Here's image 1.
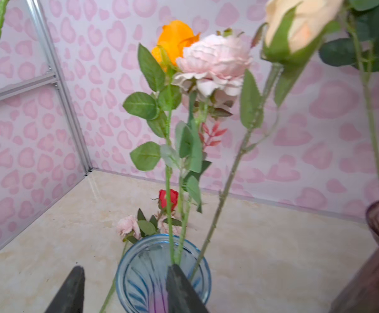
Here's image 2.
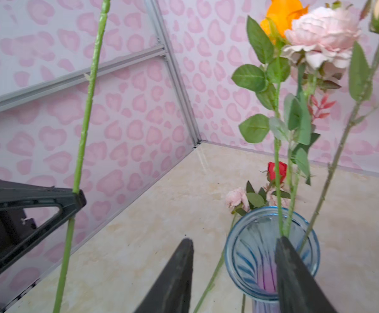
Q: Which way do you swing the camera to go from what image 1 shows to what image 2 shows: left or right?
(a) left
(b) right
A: (a)
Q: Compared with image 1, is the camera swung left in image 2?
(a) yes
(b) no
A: (a)
